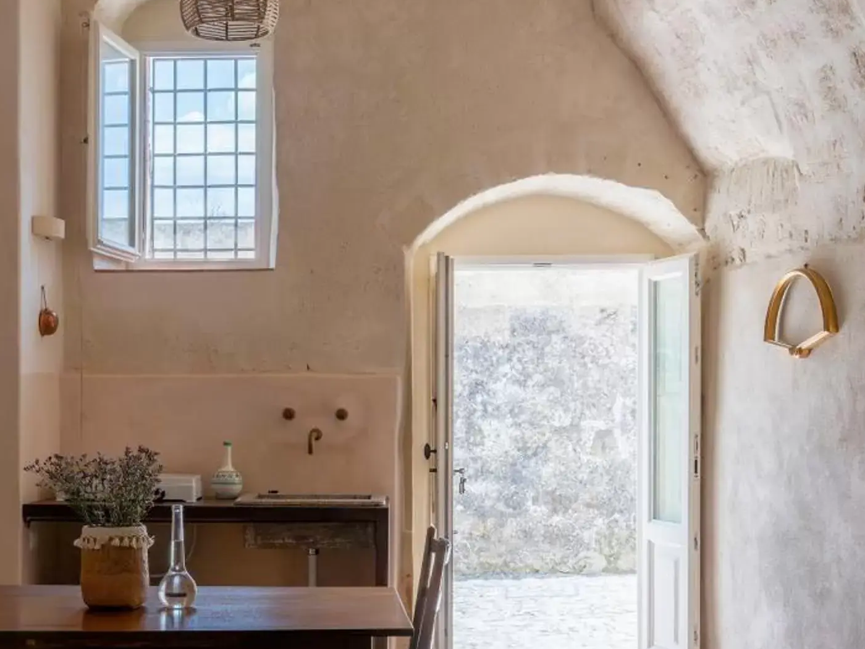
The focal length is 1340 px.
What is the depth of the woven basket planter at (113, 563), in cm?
379.1
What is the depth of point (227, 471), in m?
6.28
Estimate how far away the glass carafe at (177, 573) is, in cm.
385.2
